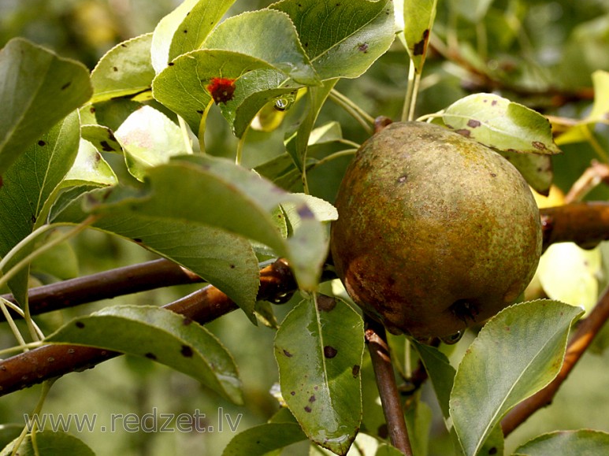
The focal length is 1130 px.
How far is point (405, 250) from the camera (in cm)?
36.2
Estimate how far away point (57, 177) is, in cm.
37.2
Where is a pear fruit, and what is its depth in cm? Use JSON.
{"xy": [433, 231], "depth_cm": 36.1}
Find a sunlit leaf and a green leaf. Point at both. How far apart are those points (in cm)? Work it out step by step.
Sunlit leaf: pixel (157, 342), depth ≈ 32.0 cm
Green leaf: pixel (229, 210), depth ≈ 28.3 cm
Difference in the image plane ≈ 4.6 cm
Depth difference = 32.0 - 28.3 = 3.7 cm
Total distance = √(difference in the image plane² + depth difference²) = √(4.6² + 3.7²) = 5.9 cm
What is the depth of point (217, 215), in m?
0.286
